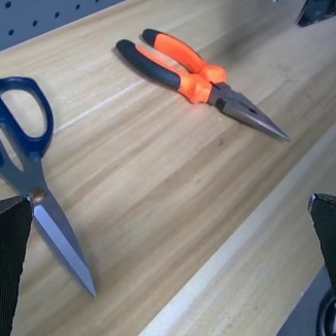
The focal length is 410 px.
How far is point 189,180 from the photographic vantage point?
27.9cm

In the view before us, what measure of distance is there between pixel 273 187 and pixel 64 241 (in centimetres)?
15.1

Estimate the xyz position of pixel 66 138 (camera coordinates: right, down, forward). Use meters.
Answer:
(-0.071, -0.020, 0.280)

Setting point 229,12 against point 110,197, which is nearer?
point 110,197

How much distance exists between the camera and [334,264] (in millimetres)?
96

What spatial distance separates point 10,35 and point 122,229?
194 millimetres

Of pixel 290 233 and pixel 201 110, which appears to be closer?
pixel 290 233

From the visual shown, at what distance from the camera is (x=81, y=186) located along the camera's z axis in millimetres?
257

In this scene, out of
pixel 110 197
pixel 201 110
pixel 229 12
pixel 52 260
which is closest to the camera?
pixel 52 260

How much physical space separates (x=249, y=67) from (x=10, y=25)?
21.0 cm

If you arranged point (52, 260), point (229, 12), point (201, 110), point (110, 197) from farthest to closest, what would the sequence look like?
1. point (229, 12)
2. point (201, 110)
3. point (110, 197)
4. point (52, 260)

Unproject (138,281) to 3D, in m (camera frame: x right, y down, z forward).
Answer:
(-0.017, 0.064, 0.226)

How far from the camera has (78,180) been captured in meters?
0.259

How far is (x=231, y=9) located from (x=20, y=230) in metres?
0.402

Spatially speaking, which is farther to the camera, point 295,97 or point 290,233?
point 295,97

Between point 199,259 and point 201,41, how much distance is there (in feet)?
0.741

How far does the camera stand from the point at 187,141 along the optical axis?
0.302 meters

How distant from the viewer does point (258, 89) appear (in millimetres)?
360

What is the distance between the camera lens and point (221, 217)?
0.872ft

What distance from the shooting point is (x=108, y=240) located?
0.779 feet

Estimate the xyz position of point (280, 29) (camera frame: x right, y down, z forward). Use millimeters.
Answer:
(115, -143, 431)

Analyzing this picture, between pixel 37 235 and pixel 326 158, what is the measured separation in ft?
0.729

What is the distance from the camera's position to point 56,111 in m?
0.294
